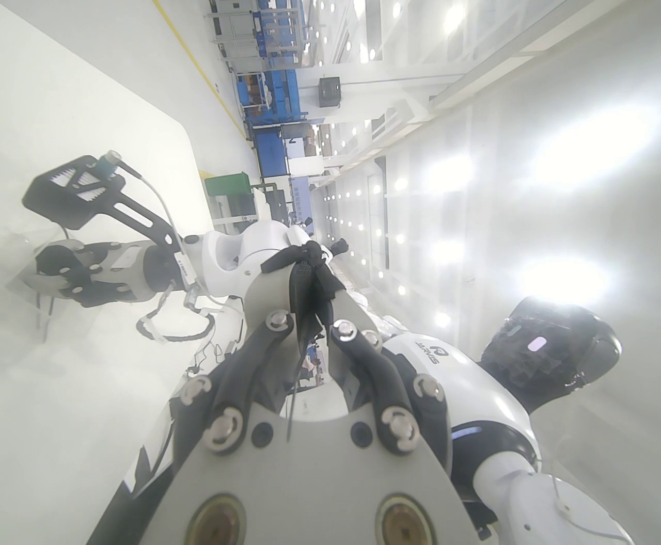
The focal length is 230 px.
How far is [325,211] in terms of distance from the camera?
7.450 metres

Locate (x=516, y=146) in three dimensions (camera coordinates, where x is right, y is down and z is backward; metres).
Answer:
(2.121, -1.331, -2.468)

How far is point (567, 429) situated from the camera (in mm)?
2817

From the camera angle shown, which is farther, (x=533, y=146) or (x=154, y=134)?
(x=533, y=146)

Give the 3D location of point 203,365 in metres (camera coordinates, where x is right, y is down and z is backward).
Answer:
(-0.865, 0.716, -1.747)

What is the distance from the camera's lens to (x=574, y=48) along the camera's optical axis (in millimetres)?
1953

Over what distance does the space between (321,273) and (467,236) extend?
12.723 feet

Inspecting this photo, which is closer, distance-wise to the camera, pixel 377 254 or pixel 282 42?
pixel 282 42

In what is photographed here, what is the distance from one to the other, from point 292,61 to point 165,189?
219.85 inches

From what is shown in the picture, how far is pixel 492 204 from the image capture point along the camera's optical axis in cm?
283.6

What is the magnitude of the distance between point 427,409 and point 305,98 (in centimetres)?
581.7

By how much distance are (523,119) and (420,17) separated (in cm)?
299.0

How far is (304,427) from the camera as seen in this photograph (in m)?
0.064

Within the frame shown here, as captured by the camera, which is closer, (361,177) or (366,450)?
(366,450)

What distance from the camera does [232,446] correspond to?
0.194 feet

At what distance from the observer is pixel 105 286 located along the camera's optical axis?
0.778 ft

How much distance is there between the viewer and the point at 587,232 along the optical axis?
1989mm

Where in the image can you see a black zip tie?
(295, 383)
